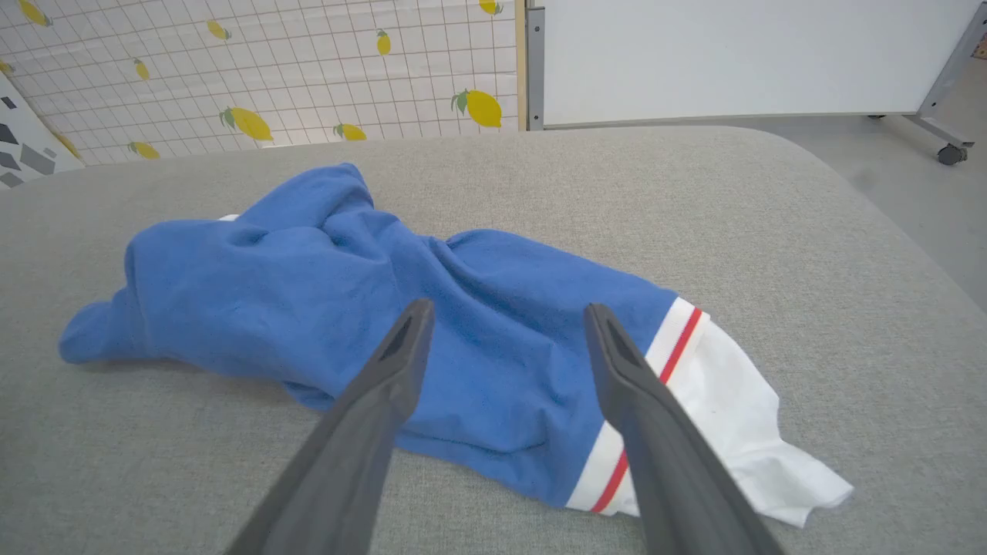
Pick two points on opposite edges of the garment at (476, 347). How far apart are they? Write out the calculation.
True size ≈ 14.0 cm
Endpoints: (443, 459), (510, 234)
Apparent size = √((510 − 443)² + (459 − 234)²) = 235 px
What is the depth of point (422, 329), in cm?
9.8
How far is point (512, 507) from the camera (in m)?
0.180
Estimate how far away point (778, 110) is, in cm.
96.3
